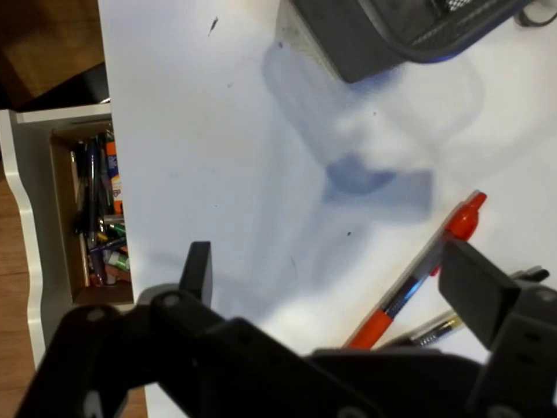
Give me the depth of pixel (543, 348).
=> I'd say 3.6 inches.
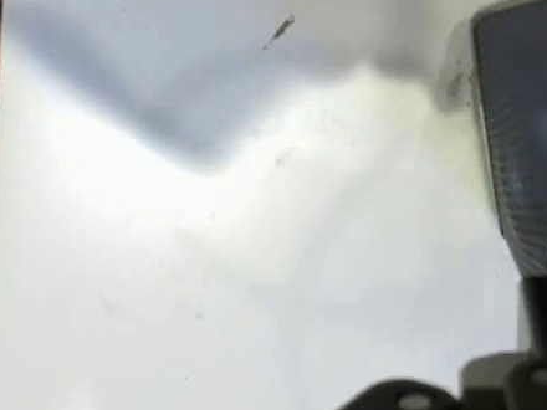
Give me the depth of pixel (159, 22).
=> I'd say 9.5 inches.
